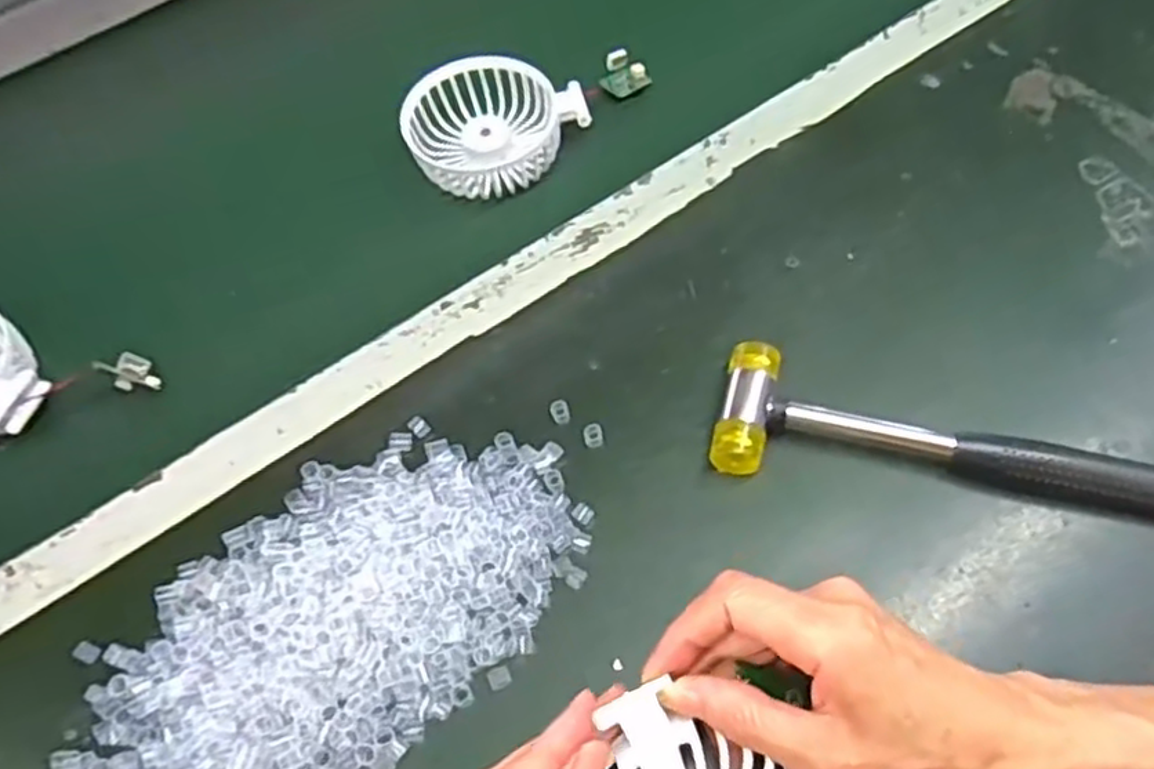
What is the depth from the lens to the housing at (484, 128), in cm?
52.8
